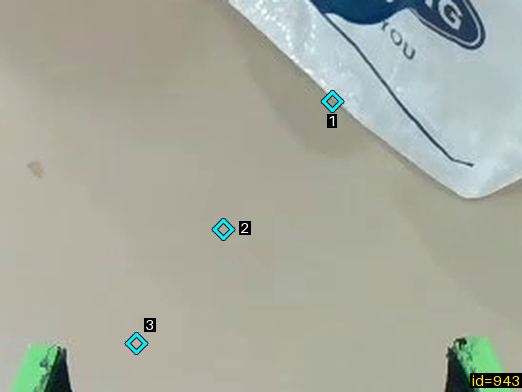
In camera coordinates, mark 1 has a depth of 43.0 cm.
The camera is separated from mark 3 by 39.1 cm.
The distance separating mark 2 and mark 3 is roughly 8.5 cm.
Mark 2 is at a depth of 40.9 cm.
